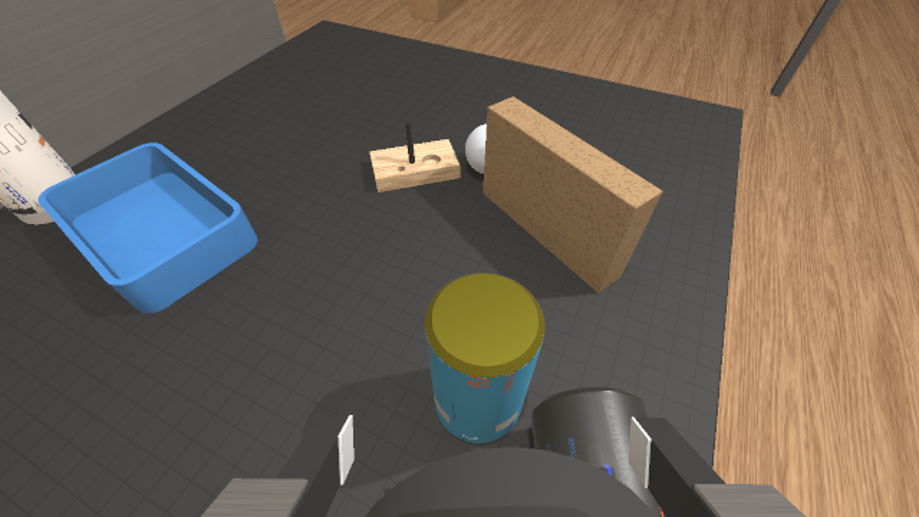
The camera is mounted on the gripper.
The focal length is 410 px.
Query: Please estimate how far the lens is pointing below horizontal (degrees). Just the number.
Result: 50
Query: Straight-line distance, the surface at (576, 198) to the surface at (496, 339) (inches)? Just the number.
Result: 7
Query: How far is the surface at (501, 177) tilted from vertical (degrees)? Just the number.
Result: 0
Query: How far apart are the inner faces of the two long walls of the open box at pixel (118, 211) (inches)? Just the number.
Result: 4
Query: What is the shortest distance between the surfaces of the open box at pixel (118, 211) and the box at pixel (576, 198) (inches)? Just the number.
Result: 10
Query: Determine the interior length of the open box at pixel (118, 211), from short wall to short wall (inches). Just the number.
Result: 7
